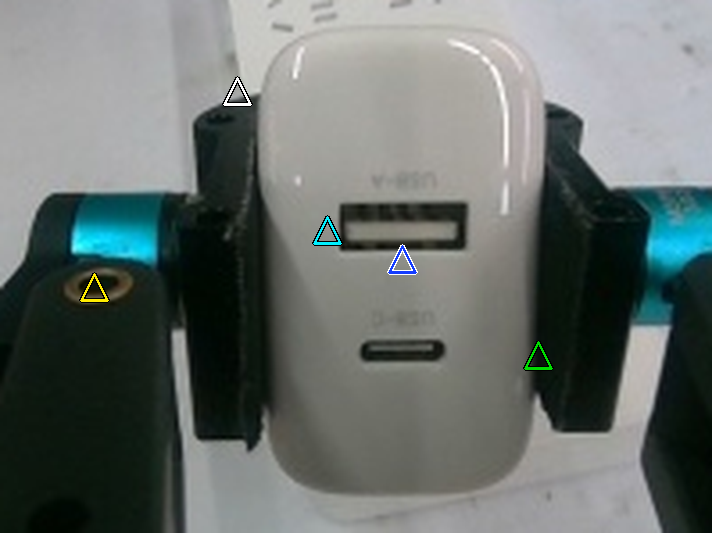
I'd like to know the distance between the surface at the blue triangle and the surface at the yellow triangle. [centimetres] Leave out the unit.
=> 3.7
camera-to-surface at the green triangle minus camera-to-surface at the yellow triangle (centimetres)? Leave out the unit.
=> 2.6
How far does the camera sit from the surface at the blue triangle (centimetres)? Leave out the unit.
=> 9.5
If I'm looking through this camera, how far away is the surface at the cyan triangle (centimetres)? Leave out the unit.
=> 9.6
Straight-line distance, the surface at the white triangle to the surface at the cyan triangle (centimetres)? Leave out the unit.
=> 19.2
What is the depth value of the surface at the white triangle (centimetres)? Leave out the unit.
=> 27.4
